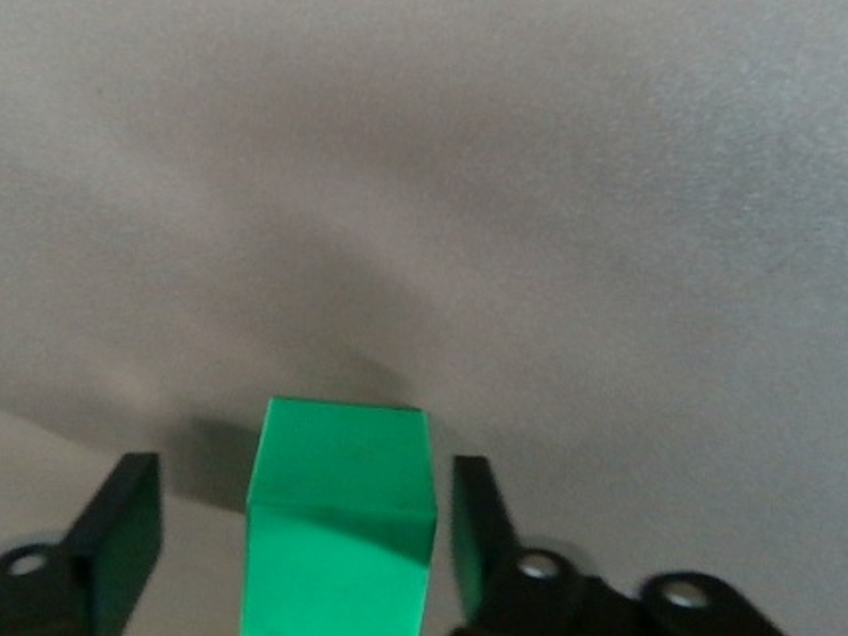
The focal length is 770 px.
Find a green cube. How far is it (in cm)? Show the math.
Position in the image: (339, 508)
Endpoints: (248, 518), (432, 534)
Size in pixels = √((432 - 248)² + (534 - 518)²) = 185 px
Physical size ≈ 3.1 cm
Depth = focal length · physical size / size in pixels = 770 · 3.1 / 185 = 12.9 cm
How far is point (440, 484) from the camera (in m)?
0.168
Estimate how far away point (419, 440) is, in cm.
15.1
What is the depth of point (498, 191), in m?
0.145
